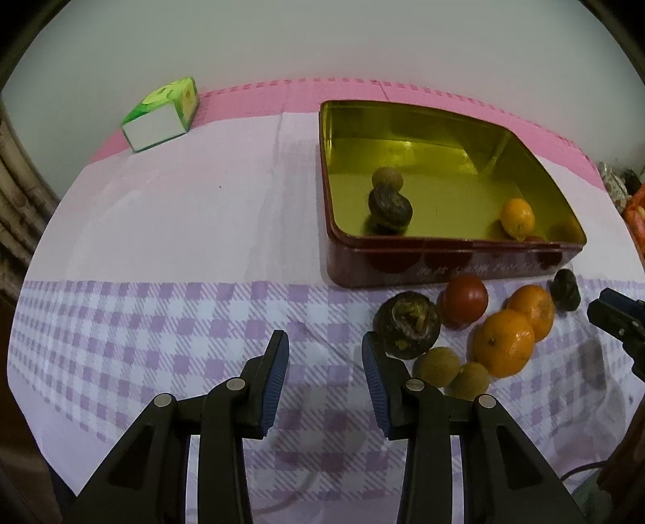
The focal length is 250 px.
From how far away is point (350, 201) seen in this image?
198 millimetres

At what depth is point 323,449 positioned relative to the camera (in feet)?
0.373

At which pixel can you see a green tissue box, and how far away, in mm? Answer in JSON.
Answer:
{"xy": [161, 115], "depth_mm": 235}

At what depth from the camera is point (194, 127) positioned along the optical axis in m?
0.284

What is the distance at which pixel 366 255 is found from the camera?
0.129 m

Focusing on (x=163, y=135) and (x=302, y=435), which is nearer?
(x=302, y=435)

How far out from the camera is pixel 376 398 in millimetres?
85

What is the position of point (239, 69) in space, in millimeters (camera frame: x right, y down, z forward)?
(-154, -376, 322)

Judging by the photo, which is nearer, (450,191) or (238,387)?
(238,387)

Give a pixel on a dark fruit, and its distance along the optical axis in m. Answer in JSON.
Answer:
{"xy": [408, 325], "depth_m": 0.126}

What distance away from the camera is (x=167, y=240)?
182 mm

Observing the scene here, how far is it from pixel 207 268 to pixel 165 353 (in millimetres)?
69

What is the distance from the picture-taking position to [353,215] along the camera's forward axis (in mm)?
190

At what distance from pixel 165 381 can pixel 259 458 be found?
0.260 ft

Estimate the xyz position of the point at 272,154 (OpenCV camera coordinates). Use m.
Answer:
(-0.052, -0.123, 0.233)

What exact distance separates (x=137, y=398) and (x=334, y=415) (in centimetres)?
13.7

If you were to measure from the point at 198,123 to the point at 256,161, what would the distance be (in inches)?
6.92

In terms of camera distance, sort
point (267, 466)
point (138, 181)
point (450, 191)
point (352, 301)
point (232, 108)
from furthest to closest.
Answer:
point (232, 108) > point (138, 181) > point (450, 191) > point (352, 301) > point (267, 466)

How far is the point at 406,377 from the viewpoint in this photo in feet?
0.271
